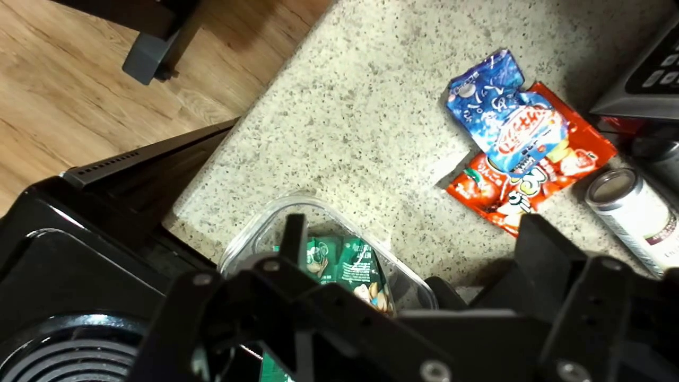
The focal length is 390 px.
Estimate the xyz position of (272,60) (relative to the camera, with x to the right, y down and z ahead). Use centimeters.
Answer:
(-20.8, -39.5, 117.2)

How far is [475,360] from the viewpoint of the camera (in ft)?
0.271

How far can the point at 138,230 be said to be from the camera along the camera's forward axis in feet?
1.191

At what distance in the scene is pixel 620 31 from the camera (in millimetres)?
385

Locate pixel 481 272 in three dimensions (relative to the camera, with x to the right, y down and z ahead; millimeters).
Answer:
(157, 91, 437)

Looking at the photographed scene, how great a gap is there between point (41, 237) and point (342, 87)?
29.3 centimetres

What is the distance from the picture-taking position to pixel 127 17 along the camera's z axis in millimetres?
816

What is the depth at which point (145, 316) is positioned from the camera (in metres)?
0.350

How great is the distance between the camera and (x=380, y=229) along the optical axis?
0.415m

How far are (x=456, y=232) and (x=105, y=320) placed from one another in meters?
0.352

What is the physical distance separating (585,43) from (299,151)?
30.4 cm

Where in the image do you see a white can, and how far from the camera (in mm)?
(634,217), 383 mm

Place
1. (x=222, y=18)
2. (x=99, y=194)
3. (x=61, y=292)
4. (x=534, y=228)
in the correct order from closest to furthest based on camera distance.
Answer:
1. (x=534, y=228)
2. (x=61, y=292)
3. (x=99, y=194)
4. (x=222, y=18)

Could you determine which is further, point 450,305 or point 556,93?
point 556,93

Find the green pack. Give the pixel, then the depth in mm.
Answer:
(352, 265), 366 mm

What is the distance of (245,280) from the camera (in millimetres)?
117

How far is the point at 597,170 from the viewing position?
416 millimetres

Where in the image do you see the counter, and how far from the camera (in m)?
(328,132), 0.390 m

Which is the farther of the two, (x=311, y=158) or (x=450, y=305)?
(x=311, y=158)

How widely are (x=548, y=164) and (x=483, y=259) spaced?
0.403 feet
